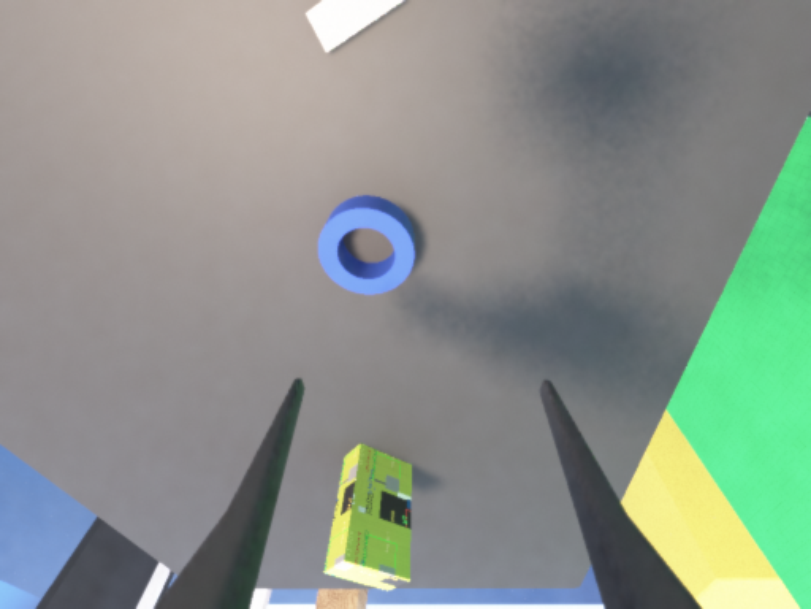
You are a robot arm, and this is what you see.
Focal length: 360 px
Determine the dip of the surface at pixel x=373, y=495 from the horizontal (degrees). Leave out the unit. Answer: 90
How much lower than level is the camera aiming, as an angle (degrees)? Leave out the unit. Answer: 54
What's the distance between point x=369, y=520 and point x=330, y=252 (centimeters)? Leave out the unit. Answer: 22.4
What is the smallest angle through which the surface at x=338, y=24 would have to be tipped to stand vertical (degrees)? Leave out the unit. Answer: 90
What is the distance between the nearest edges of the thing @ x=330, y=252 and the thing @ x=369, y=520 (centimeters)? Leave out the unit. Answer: 18.3
